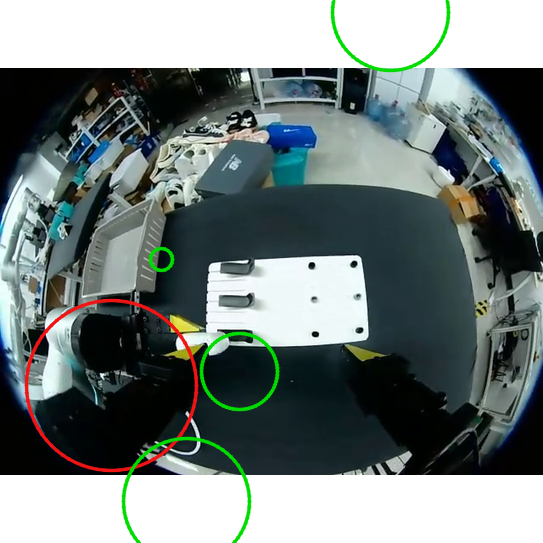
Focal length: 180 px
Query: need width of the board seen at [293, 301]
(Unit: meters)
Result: 0.158 m
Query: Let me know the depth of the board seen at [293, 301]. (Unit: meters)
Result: 0.308 m
